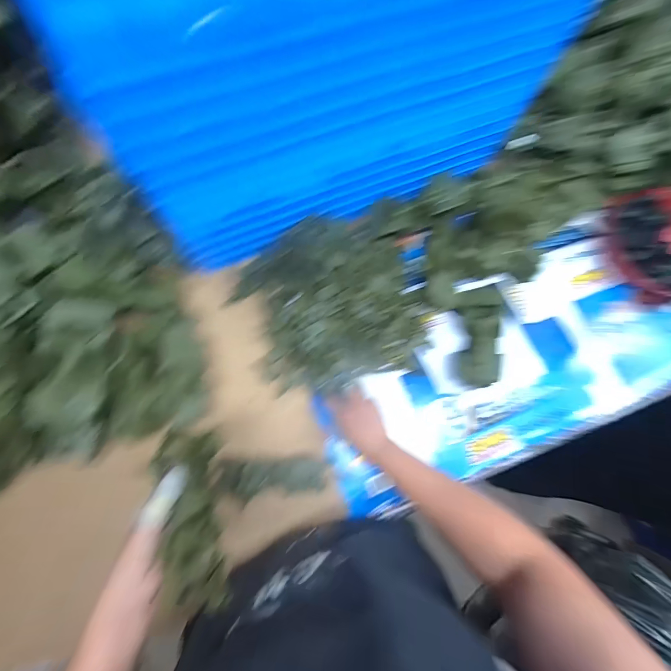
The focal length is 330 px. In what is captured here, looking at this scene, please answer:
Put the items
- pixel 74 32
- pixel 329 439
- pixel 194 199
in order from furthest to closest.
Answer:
pixel 329 439 → pixel 194 199 → pixel 74 32

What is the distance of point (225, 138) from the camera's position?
412 mm

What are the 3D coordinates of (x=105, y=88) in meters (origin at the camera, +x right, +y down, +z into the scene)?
(-0.214, -0.229, 0.307)

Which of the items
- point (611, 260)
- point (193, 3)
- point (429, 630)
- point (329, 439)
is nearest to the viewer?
point (429, 630)

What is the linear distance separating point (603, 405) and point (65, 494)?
117.6cm

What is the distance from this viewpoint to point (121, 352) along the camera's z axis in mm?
518

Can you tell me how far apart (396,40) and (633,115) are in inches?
23.63

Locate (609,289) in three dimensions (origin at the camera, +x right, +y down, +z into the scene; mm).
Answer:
(540, -91, 650)

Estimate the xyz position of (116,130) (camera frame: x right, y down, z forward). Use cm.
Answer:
(-21.8, -20.5, 32.9)

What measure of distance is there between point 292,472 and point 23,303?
18.64 inches

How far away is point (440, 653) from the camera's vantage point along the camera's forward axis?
0.194 metres

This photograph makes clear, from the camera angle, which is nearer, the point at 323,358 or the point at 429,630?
the point at 429,630

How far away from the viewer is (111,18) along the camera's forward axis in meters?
0.295

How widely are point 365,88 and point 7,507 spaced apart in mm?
830

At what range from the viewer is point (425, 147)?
553mm

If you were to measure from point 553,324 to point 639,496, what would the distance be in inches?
35.83

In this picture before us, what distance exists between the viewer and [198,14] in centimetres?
34.7

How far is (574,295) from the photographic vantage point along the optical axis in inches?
26.63

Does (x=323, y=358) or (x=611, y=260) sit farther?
(x=611, y=260)

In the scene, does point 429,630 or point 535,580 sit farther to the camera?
point 535,580

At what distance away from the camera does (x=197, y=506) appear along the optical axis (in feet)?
1.198

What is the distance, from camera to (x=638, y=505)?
3.575 ft

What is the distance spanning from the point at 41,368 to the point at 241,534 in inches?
14.94
